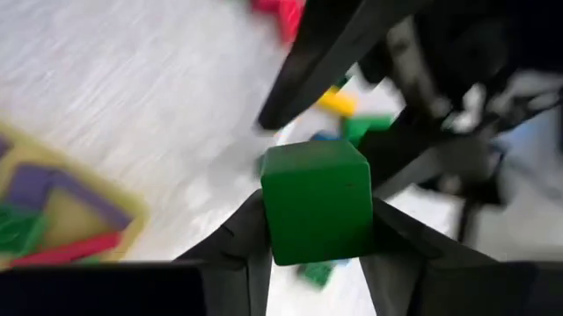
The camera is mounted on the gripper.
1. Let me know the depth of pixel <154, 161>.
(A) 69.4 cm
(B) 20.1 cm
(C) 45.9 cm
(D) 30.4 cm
(D)
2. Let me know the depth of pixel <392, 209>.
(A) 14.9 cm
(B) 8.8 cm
(B)
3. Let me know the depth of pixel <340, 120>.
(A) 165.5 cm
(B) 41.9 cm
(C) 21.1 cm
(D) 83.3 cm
(B)
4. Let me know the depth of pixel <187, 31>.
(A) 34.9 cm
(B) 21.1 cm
(A)
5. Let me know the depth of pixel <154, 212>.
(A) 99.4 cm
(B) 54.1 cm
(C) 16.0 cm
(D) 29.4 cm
(D)
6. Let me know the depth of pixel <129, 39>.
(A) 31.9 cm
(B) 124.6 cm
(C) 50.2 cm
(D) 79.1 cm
(A)
